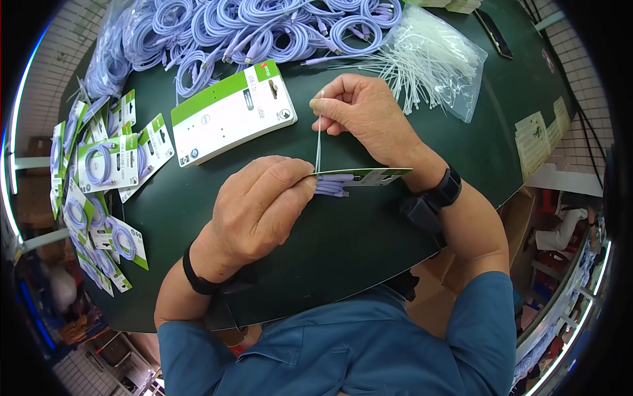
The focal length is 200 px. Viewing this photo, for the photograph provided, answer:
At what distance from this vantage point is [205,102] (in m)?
0.241

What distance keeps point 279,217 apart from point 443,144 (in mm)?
288

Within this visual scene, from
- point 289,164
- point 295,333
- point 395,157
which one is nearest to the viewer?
point 289,164

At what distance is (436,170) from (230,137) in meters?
0.256

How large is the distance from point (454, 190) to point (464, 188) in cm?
3.4

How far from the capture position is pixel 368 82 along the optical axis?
0.639 feet

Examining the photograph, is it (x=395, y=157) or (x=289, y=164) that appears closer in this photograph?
(x=289, y=164)

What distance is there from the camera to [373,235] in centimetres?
29.0

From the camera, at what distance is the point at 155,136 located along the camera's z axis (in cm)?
28.6

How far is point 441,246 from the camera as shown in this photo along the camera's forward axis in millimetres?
273

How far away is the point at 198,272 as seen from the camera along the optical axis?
198mm

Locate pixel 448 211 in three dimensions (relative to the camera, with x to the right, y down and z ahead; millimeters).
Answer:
(179, 21, 217)

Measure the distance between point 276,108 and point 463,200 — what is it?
0.886 ft

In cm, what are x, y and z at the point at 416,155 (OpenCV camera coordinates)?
(11.5, -4.2, 19.3)

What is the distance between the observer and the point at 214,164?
0.964 ft

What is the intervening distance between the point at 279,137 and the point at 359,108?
13.0cm

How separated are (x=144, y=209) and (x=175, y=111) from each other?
0.208 metres

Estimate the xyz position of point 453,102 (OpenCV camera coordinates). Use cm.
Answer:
(24.5, -15.9, 25.4)

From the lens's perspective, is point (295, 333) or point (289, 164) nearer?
point (289, 164)

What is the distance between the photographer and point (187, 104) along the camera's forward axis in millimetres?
242

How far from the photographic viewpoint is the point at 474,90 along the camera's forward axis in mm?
237

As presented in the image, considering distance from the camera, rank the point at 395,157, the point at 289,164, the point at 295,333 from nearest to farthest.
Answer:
the point at 289,164 < the point at 395,157 < the point at 295,333
